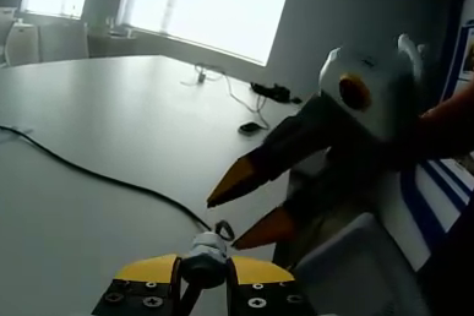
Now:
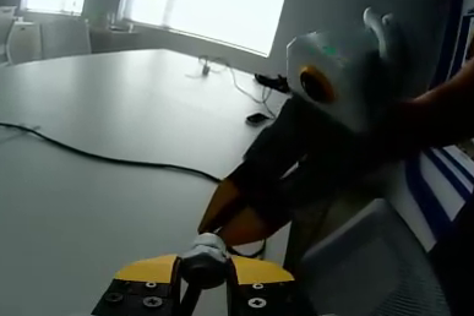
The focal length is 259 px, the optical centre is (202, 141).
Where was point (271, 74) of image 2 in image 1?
[267, 83]
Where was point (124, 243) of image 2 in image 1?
[111, 249]
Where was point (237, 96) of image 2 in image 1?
[231, 104]
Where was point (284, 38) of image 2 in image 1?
[283, 48]
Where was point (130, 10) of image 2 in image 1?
[129, 15]
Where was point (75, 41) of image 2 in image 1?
[73, 44]
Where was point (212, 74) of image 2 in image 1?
[208, 81]
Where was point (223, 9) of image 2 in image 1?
[222, 17]
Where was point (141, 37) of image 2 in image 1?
[139, 43]
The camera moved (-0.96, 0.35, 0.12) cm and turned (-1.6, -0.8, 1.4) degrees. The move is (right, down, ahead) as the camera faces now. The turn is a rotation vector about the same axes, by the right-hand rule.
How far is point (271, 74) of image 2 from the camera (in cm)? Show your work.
In image 1: (267, 83)
Lens distortion: small
Corrected for the turn = (267, 83) rotated by (1.6, 0.8, -1.4) degrees = (270, 73)
Disparity in x = 270 − 271 = -1 px, too small to triangulate
Estimated depth ≈ 229.1 cm
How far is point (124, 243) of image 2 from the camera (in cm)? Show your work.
In image 1: (111, 249)
Lens distortion: too large to triangulate
Estimated depth ≈ 31.9 cm
